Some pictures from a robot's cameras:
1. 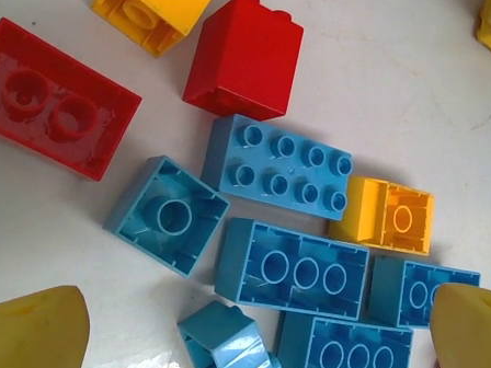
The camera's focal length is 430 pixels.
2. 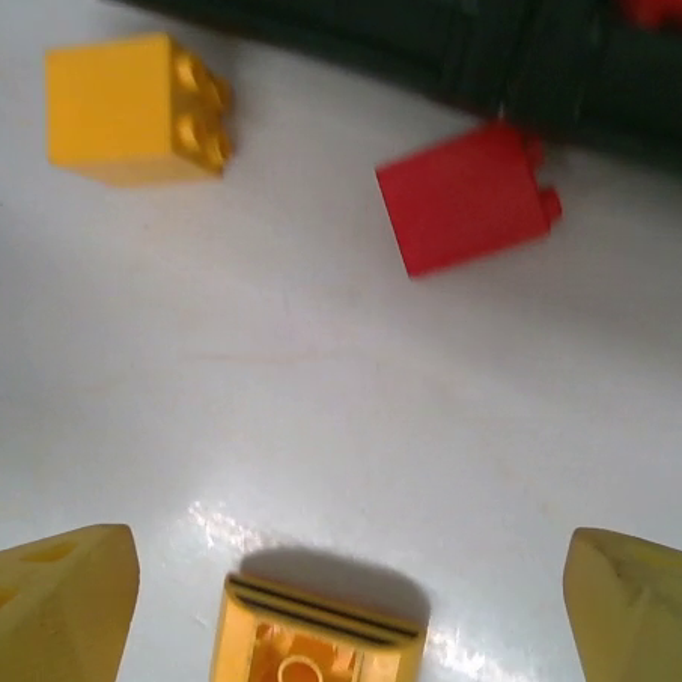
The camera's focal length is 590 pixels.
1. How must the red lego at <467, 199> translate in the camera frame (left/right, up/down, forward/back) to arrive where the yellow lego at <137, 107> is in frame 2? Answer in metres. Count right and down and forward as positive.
(-0.087, -0.025, 0.002)
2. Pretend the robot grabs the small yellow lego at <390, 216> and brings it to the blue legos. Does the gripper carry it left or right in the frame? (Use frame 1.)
left
